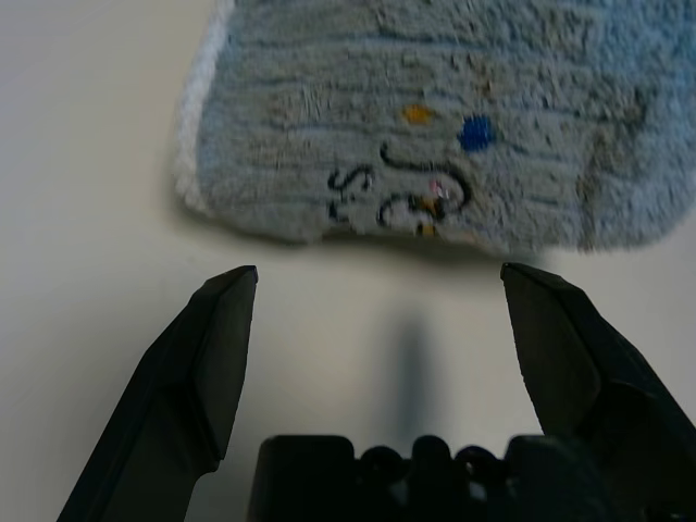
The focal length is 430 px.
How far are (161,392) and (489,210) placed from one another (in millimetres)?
119

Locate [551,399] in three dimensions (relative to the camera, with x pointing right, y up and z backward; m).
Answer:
(0.044, -0.030, -0.093)

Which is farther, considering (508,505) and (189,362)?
(189,362)

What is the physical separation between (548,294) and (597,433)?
0.031 metres

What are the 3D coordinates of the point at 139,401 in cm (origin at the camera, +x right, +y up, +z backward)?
(-3.5, -2.3, -7.2)

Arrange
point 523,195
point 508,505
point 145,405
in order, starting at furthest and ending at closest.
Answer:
point 523,195 → point 145,405 → point 508,505

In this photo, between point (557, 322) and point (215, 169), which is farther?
point (215, 169)

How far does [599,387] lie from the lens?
2.99 inches

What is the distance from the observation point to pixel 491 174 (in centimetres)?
14.6

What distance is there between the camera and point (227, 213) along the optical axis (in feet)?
0.562

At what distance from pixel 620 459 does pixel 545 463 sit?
0.032 m

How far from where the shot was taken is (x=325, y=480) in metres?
0.055

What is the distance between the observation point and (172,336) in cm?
8.6

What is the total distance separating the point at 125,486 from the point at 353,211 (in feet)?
0.377

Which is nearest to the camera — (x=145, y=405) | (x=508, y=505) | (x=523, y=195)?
(x=508, y=505)

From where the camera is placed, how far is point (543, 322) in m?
0.099

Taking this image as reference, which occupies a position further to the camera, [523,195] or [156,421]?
[523,195]

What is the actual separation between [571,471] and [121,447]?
6.4 cm

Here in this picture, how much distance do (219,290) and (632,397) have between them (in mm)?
85

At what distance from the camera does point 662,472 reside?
2.63 inches

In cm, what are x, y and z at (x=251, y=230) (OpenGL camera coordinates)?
(-4.0, 1.4, -17.7)

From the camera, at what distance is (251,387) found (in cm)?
14.8

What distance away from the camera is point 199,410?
7.9cm
